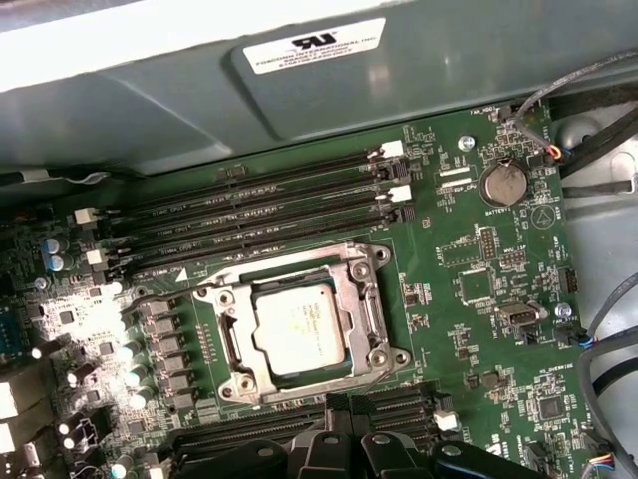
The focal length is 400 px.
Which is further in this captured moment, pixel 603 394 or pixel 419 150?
pixel 603 394

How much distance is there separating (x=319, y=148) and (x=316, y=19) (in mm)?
121

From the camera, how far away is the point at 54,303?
20.5 cm

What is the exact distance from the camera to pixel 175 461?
20.1 centimetres

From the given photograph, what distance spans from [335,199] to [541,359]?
13.8 cm

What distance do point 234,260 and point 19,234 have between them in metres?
0.113

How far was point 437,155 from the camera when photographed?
0.196 m

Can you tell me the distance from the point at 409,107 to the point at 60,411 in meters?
0.239

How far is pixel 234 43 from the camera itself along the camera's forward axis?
7.7 centimetres

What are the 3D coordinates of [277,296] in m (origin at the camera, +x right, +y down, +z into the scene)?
(-0.021, 0.026, 0.196)

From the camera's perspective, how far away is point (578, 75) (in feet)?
0.509

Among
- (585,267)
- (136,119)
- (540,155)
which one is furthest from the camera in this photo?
(585,267)

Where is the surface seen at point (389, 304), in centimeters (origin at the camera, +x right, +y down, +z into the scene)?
(3.6, 3.1, 20.4)

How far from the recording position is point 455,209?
0.653ft

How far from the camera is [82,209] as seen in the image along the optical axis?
20.0 centimetres

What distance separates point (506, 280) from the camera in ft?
0.664

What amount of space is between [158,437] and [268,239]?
125 mm

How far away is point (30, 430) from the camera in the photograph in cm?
19.5

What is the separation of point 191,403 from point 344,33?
0.622 ft

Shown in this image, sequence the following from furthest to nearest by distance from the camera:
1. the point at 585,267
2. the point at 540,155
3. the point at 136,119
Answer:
the point at 585,267
the point at 540,155
the point at 136,119

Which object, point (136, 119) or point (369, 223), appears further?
point (369, 223)

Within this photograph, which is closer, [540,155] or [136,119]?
[136,119]

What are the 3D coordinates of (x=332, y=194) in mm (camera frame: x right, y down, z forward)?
(7, -25, 196)
